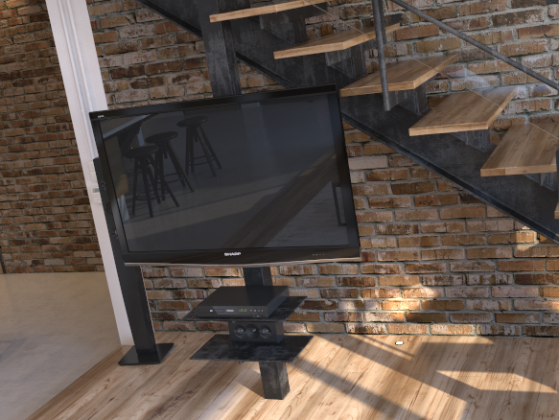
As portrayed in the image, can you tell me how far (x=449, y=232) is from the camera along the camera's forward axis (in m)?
4.44

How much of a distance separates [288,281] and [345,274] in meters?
0.35

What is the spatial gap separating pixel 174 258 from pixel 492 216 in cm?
161

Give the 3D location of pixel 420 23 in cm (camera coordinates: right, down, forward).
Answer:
(52, -69, 324)

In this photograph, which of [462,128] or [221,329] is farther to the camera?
[221,329]

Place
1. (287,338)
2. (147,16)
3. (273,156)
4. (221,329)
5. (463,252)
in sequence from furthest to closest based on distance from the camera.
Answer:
(221,329) > (147,16) > (463,252) > (287,338) > (273,156)

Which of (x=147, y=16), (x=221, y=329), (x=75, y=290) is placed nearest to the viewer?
(x=147, y=16)

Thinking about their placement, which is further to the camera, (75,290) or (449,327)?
(75,290)

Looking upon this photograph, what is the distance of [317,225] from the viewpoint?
3.65m

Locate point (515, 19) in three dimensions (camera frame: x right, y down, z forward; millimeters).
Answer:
(841, -678, 3119)

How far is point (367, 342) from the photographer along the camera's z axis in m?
4.67

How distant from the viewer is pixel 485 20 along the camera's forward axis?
3.16 metres

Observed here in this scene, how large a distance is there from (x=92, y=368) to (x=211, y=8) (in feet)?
8.16

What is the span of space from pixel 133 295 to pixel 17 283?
322 cm

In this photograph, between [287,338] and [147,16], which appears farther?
[147,16]

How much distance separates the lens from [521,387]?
391cm

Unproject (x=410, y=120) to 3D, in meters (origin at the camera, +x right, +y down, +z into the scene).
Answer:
(0.59, -0.40, 3.87)

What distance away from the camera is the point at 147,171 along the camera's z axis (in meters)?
3.89

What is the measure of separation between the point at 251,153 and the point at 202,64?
121 cm

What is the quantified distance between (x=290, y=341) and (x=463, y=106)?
131cm

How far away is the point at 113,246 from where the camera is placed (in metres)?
4.76

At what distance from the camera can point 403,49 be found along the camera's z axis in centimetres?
329

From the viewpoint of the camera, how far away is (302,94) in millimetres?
3488
